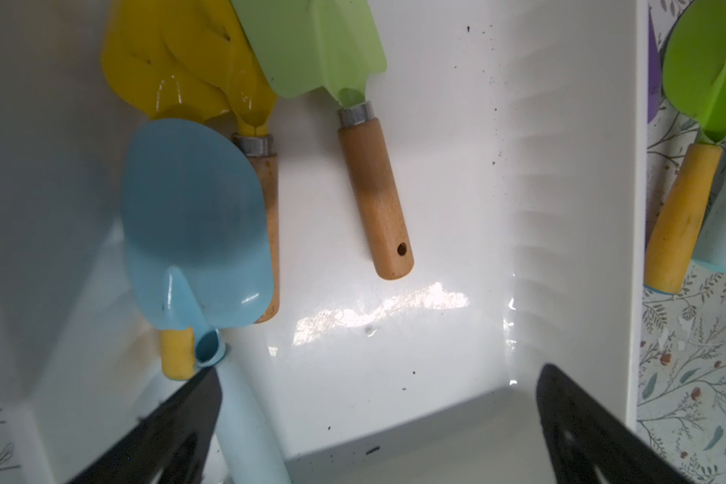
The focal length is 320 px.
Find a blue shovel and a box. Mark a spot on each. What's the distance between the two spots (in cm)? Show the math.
Blue shovel: at (193, 223), depth ≈ 13.2 cm
Box: at (463, 138), depth ≈ 19.4 cm
Offset in the image plane ≈ 13.6 cm
Depth offset = 19.4 - 13.2 = 6.2 cm
Total distance = √(offset in the image plane² + depth offset²) = √(13.6² + 6.2²) = 14.9 cm
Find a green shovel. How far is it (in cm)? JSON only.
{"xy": [306, 6], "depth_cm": 13.8}
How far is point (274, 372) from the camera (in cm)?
18.2
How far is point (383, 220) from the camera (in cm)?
16.0
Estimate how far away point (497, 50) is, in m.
0.191
